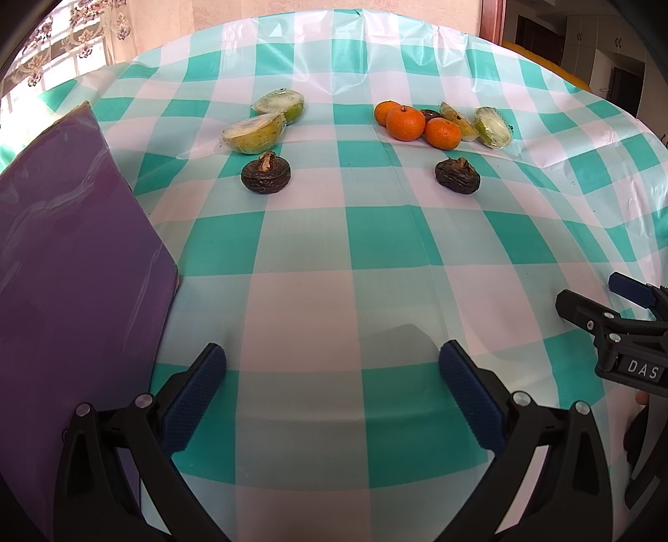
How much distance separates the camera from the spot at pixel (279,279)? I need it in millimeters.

142

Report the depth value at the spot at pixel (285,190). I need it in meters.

0.193

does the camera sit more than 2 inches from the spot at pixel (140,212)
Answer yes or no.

Yes

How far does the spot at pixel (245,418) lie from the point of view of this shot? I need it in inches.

3.8

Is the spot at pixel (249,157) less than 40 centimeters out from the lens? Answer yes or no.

Yes

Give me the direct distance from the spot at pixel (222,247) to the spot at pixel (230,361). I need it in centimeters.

7.8

